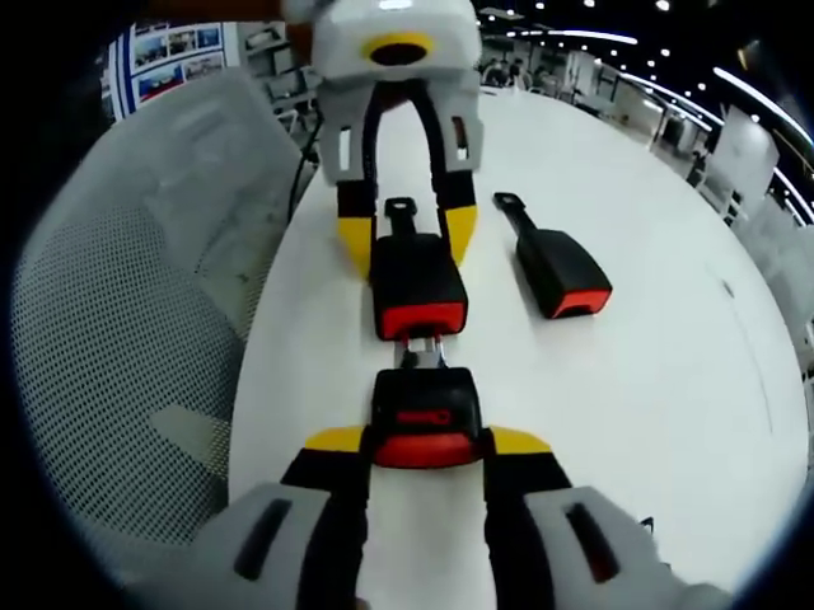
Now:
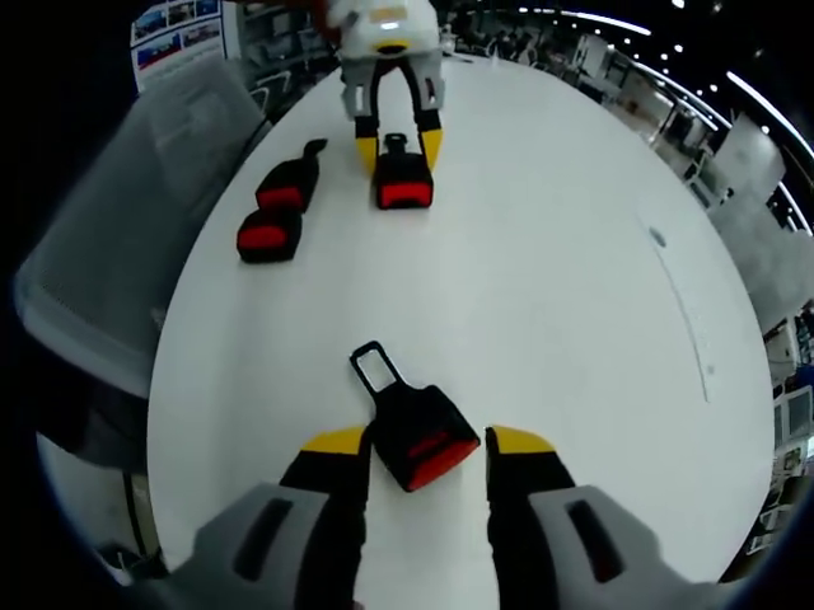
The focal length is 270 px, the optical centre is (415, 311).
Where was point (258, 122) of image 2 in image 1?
[297, 160]
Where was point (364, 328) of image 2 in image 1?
hidden
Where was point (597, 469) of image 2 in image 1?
out of view
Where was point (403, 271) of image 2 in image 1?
[599, 413]
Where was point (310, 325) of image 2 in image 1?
hidden
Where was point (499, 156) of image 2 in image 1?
[606, 222]
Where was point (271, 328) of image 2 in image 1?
[455, 533]
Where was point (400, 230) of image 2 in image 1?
[578, 352]
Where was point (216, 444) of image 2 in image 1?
out of view
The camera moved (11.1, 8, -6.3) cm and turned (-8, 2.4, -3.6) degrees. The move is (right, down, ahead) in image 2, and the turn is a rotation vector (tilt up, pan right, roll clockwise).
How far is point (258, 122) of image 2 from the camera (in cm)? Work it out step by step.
Same point in image 1: (297, 160)
Lens distortion: too large to triangulate
Depth ≈ 30.4 cm
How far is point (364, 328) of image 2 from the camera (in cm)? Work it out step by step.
Same point in image 1: hidden, so can't triangulate
Depth ≈ 17.9 cm
